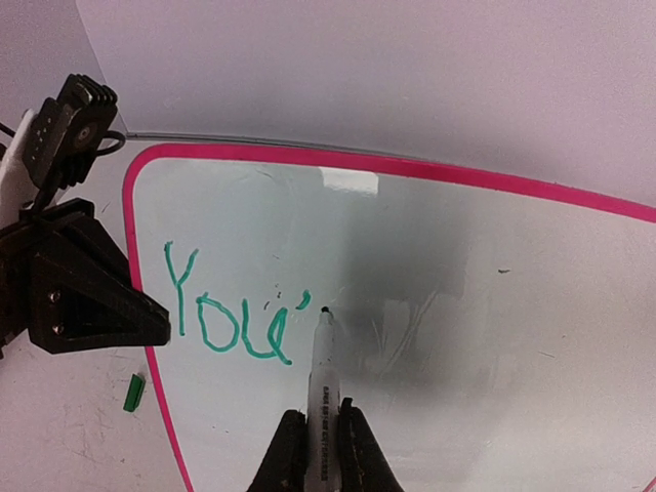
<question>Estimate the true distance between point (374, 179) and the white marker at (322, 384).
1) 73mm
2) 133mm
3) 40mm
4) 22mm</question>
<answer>1</answer>
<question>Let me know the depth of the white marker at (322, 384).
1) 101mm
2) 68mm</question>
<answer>1</answer>
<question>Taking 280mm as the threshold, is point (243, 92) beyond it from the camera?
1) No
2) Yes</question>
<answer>2</answer>
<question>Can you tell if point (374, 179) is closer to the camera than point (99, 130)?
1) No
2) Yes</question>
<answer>2</answer>
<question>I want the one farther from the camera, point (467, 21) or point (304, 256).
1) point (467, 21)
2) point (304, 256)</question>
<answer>1</answer>
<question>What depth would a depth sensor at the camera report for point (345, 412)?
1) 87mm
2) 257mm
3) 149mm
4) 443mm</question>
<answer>1</answer>
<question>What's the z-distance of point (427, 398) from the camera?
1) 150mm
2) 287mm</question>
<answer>1</answer>
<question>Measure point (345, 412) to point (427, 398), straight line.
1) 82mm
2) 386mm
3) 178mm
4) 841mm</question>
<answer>1</answer>
